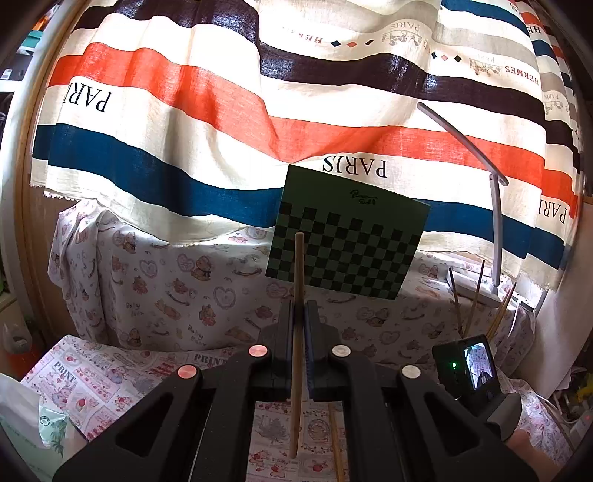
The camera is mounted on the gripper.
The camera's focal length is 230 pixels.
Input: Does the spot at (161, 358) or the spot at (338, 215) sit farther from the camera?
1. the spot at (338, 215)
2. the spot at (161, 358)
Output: 2. the spot at (161, 358)
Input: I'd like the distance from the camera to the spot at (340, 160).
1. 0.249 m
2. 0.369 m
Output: 2. 0.369 m
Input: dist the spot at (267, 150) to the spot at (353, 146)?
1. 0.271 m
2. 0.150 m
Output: 2. 0.150 m
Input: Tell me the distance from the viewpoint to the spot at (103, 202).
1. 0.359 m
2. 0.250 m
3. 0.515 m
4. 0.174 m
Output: 2. 0.250 m
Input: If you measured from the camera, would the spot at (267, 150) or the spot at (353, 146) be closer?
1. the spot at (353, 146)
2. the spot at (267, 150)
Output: 2. the spot at (267, 150)
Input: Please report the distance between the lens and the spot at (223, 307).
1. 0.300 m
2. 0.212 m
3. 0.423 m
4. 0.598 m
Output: 1. 0.300 m
